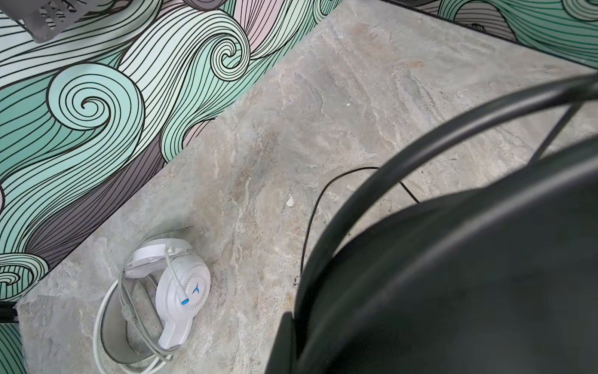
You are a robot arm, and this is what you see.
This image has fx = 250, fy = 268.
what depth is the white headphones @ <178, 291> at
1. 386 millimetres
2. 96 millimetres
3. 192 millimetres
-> 1.
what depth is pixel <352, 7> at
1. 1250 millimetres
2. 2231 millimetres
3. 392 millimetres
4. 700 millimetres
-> 4.
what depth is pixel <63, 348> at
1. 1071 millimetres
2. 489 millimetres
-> 2.
